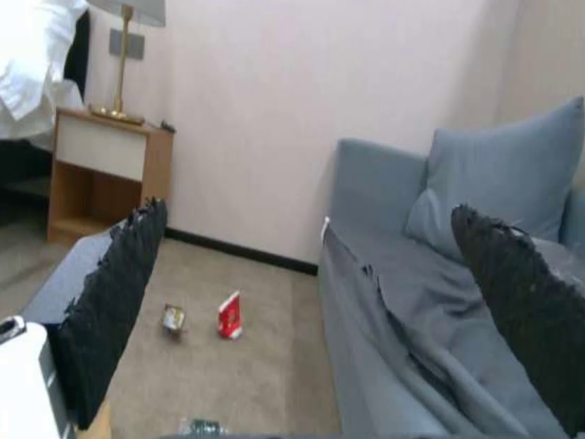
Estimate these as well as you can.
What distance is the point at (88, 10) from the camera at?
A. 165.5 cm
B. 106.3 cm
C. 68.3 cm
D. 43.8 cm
A

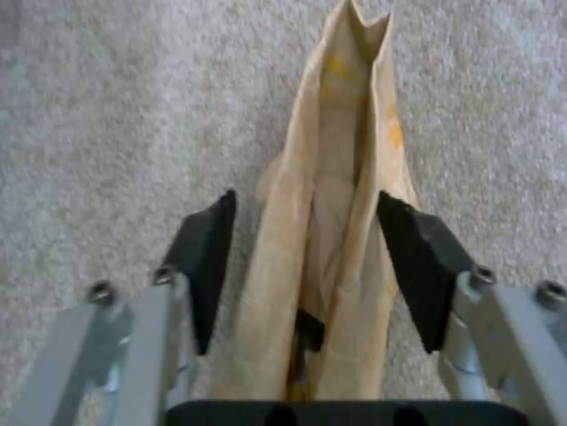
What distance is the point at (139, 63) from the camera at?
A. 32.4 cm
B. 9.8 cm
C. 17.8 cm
C

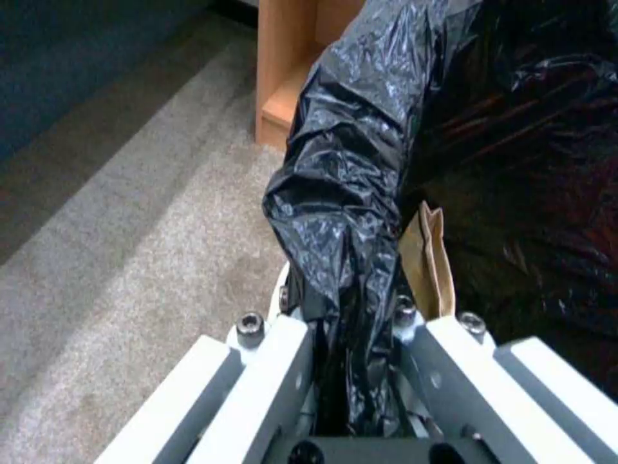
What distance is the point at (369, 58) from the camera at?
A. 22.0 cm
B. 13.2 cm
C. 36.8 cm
B

